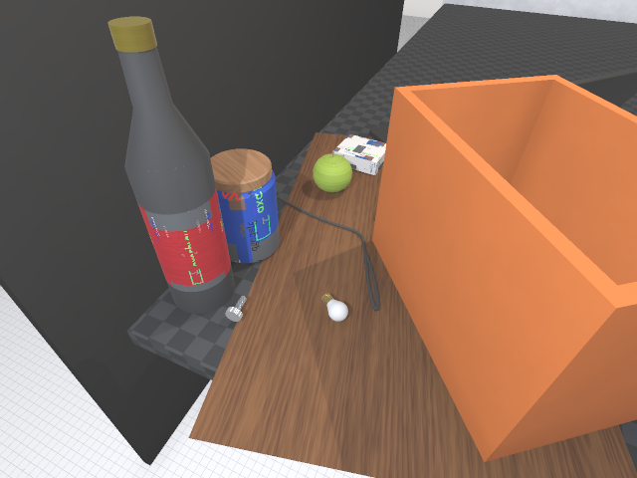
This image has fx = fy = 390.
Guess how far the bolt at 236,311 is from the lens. 44 centimetres
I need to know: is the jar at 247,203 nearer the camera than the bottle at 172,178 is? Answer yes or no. No
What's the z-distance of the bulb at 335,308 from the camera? 44 centimetres
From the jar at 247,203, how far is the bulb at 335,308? 16 centimetres
